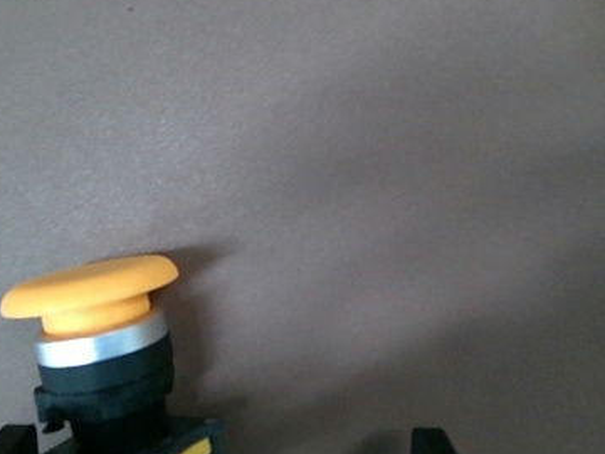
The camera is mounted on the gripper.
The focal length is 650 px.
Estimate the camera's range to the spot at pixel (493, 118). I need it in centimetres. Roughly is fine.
15 cm
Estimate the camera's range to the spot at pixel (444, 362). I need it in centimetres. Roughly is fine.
16 cm
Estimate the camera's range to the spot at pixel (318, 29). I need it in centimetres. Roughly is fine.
16 cm
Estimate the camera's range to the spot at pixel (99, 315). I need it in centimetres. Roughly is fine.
14 cm
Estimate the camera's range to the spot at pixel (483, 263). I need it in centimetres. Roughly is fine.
16 cm
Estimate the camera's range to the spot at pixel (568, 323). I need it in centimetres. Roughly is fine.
16 cm
